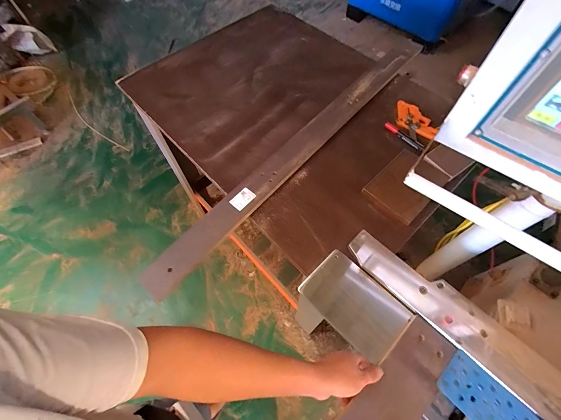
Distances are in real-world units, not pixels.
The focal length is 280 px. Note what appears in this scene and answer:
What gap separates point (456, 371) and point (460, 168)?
496mm

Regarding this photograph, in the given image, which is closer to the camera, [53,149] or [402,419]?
[402,419]

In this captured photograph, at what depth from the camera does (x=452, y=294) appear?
57.4cm

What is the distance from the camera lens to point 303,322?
53.66 inches

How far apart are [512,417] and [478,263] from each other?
1.032 m

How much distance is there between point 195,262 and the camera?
2.115ft

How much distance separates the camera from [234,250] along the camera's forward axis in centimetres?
154.3

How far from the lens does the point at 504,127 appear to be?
0.390 m

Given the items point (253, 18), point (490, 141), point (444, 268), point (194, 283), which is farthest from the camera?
point (194, 283)

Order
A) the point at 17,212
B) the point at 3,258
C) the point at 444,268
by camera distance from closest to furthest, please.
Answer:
1. the point at 444,268
2. the point at 3,258
3. the point at 17,212

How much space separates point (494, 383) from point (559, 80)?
1.518ft

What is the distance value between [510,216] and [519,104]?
0.842 ft

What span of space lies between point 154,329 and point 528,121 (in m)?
0.560

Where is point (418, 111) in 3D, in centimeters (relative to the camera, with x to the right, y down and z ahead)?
(42.1, -29.9, 85.2)

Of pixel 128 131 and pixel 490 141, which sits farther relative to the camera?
pixel 128 131

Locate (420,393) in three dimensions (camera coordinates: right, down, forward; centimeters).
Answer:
(24.8, 32.4, 49.4)

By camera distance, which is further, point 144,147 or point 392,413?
point 144,147

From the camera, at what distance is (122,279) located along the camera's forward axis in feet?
5.210

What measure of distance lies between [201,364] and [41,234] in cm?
177.6

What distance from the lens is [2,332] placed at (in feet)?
0.772

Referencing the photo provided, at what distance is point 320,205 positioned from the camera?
760 millimetres

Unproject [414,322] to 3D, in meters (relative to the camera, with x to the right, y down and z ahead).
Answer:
(0.269, 0.225, 0.560)

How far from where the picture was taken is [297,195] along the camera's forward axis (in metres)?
0.745
